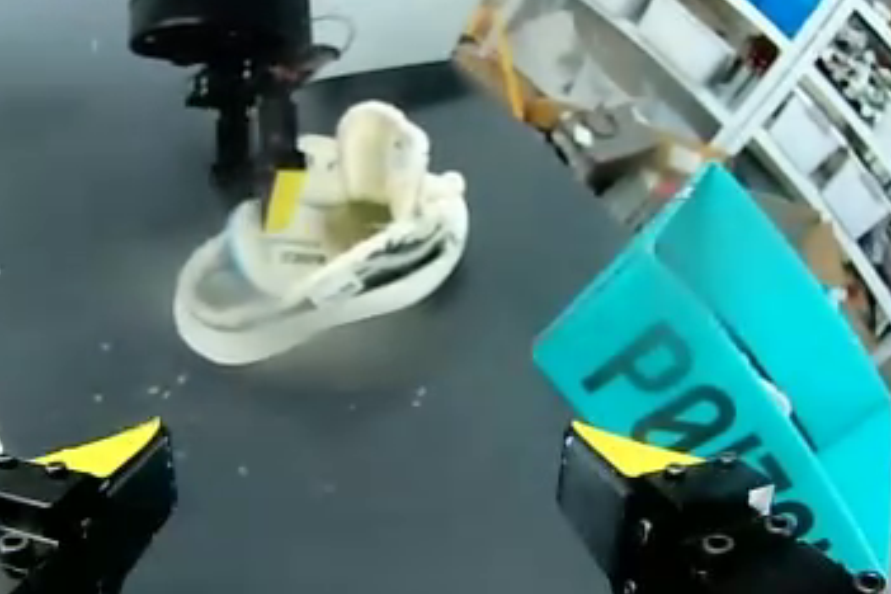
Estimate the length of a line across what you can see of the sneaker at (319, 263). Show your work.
Physical size ≈ 20.1 cm
Edges: (221, 362), (428, 155)
Size in pixels = sqrt((428 - 221)^2 + (362 - 155)^2) = 293 px
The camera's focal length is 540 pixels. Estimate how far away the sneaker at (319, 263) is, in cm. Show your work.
Depth = focal length * physical size / size in pixels = 540 * 20.1 / 293 = 37.0 cm
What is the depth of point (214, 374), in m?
0.34
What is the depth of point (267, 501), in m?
0.30
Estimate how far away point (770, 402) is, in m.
0.29
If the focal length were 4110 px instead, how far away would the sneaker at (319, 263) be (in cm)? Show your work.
Depth = focal length * physical size / size in pixels = 4110 * 20.1 / 293 = 281.9 cm
